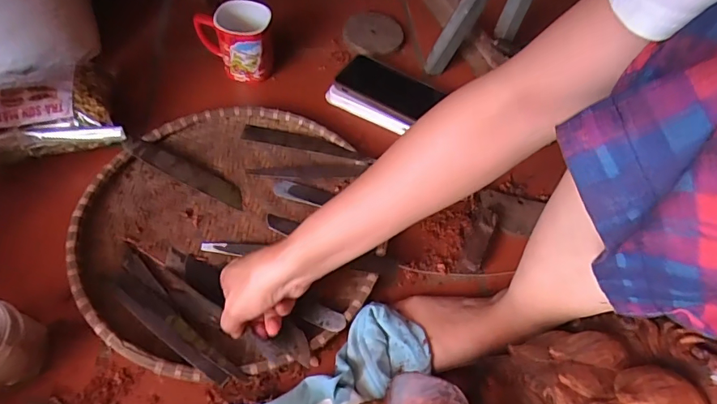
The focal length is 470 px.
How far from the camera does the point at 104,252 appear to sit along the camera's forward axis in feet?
1.72

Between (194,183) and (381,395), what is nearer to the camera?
(381,395)

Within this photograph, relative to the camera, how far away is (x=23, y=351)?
1.485 ft

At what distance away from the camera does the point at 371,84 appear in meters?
0.71

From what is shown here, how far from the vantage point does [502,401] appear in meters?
0.34

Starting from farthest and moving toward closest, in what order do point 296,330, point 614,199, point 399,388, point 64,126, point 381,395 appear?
point 64,126, point 296,330, point 381,395, point 399,388, point 614,199

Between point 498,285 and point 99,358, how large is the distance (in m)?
0.43

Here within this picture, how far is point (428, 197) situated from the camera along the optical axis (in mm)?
359

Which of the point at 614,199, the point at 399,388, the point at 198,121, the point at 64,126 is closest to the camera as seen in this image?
the point at 614,199

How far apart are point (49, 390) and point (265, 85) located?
458mm

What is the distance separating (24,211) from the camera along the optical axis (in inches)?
23.43

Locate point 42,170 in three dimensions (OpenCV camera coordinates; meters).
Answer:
(-0.385, -0.038, 0.586)

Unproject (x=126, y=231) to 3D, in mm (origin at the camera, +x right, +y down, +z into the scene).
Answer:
(-265, 34, 547)

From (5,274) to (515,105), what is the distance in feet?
2.08

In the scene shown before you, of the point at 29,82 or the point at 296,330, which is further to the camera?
the point at 29,82

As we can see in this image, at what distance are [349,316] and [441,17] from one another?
58.0cm

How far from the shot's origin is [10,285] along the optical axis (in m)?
0.60

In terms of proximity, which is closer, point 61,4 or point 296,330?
point 296,330

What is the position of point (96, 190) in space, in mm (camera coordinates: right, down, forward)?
(-301, -14, 552)

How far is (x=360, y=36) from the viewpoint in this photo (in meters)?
0.76

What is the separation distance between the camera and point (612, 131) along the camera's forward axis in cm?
18.2

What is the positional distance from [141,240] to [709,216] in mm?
528

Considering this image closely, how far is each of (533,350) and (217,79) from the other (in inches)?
23.07
